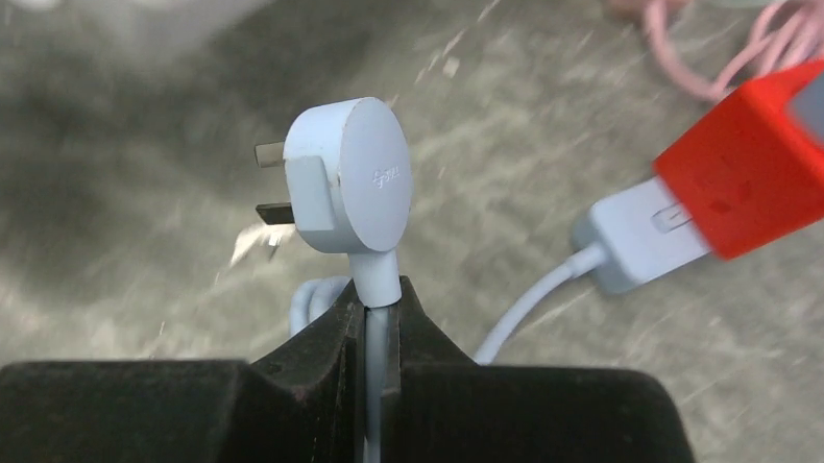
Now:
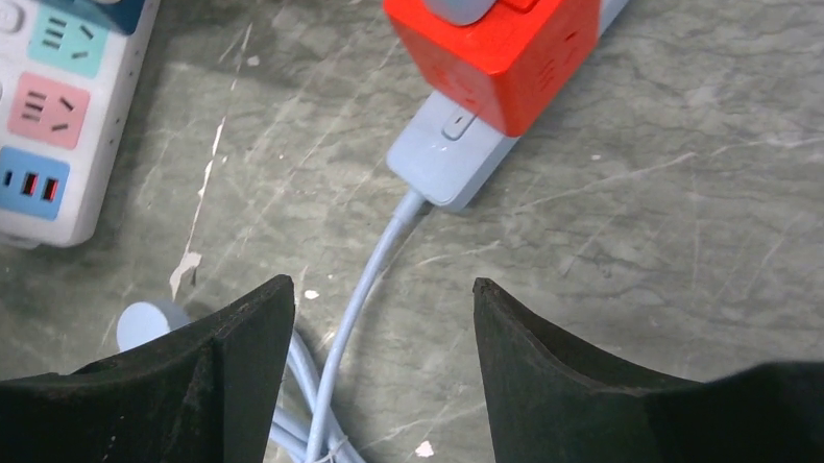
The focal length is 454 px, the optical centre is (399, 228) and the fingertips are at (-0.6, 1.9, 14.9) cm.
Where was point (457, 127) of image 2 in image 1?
[667, 222]
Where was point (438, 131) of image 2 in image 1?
[647, 217]
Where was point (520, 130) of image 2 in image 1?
[734, 259]
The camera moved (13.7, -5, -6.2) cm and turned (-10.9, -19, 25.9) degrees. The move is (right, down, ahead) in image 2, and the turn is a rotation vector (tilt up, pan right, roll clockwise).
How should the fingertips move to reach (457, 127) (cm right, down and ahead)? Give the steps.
In image 1: (667, 222)
Lens distortion: small
With the camera's turn undone = (667, 222) rotated by (10.9, 19, -25.9) degrees = (882, -86)
Parallax in x = 882 - 457 = 425 px
Pixels from centre = 882 - 399 = 483 px
Depth = (focal length * move right - pixels from centre * move ahead) / parallax = (454 * 13.7 - 483 * (-6.2)) / 425 = (6219.8 - (-2994.6)) / 425 = 9214.4 / 425 = 21.7 cm
Right of the camera = (x - centre x) * depth / focal length = (457 - 399) * 21.7 / 454 = 2.8 cm
Down from the camera = (y - centre y) * depth / focal length = (127 - 228) * 21.7 / 454 = -4.8 cm
From the fingertips = (right, down, depth) - fingertips = (2.8, -4.8, 21.7) - (-0.6, 1.9, 14.9) = (3.4, -6.7, 6.8) cm
Would the fingertips close on that exact spot? no
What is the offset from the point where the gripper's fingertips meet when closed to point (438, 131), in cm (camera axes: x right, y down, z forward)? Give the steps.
In image 1: (647, 217)
Lens distortion: small
With the camera's turn undone = (647, 217) rotated by (10.9, 19, -25.9) degrees = (847, -75)
Parallax in x = 847 - 438 = 409 px
Pixels from centre = 847 - 399 = 448 px
Depth = (focal length * move right - pixels from centre * move ahead) / parallax = (454 * 13.7 - 448 * (-6.2)) / 409 = (6219.8 - (-2777.6)) / 409 = 8997.4 / 409 = 22.0 cm
Right of the camera = (x - centre x) * depth / focal length = (438 - 399) * 22.0 / 454 = 1.9 cm
Down from the camera = (y - centre y) * depth / focal length = (131 - 228) * 22.0 / 454 = -4.7 cm
From the fingertips = (right, down, depth) - fingertips = (1.9, -4.7, 22.0) - (-0.6, 1.9, 14.9) = (2.5, -6.6, 7.1) cm
Would the fingertips close on that exact spot? no
